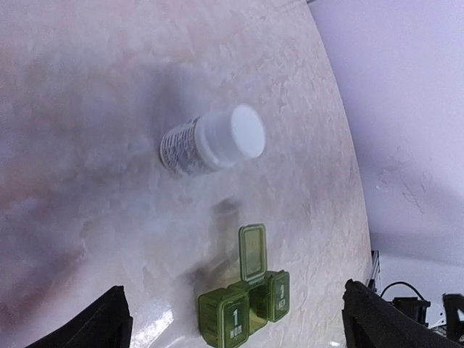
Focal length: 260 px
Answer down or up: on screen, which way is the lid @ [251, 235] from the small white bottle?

Down.

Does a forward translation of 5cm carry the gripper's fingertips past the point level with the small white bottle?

No.

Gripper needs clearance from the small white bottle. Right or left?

Right.

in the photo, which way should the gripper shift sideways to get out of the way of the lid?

Left.

